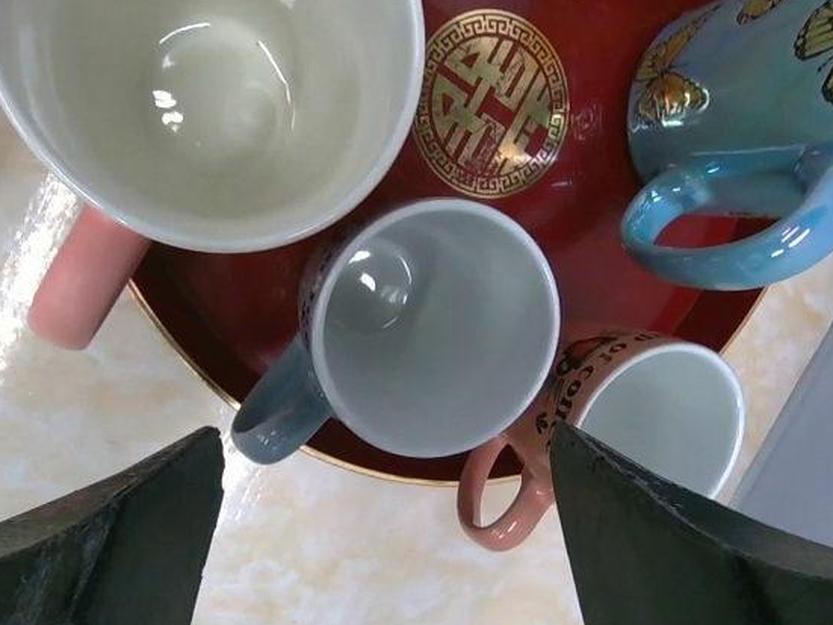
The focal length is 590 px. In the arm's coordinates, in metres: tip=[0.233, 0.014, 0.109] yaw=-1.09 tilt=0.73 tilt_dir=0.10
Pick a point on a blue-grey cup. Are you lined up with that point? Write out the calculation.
Blue-grey cup: at (425, 342)
Spot straight below the gripper: (383, 434)
Offset right in the picture ≈ 0.028 m
Offset up in the picture ≈ 0.016 m
Picture right, in the arm's axes = (cos(yaw), sin(yaw)) = (cos(-1.09), sin(-1.09)) = (0.462, -0.887)
Picture up, in the arm's axes = (-sin(yaw), cos(yaw)) = (0.887, 0.462)
Move = offset right * picture right + offset up * picture up = 0.028 * (0.462, -0.887) + 0.016 * (0.887, 0.462) = (0.027, -0.017) m
New position = tip + move = (0.233, 0.014) + (0.027, -0.017) = (0.260, -0.003) m
Length of the move = sqrt(0.027^2 + (-0.017)^2) = 0.032 m
Lined up (within 0.02 m)? 0.032 >= 0.02, so no
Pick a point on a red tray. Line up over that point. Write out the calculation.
Red tray: at (519, 126)
Spot straight below the gripper: (383, 434)
Offset right in the picture ≈ 0.083 m
Offset up in the picture ≈ 0.095 m
Picture right, in the arm's axes = (cos(yaw), sin(yaw)) = (cos(-1.09), sin(-1.09)) = (0.462, -0.887)
Picture up, in the arm's axes = (-sin(yaw), cos(yaw)) = (0.887, 0.462)
Move = offset right * picture right + offset up * picture up = 0.083 * (0.462, -0.887) + 0.095 * (0.887, 0.462) = (0.123, -0.030) m
New position = tip + move = (0.233, 0.014) + (0.123, -0.030) = (0.356, -0.016) m
Length of the move = sqrt(0.123^2 + (-0.030)^2) = 0.127 m
Already lined up (within 0.02 m)? 0.127 >= 0.02, so no
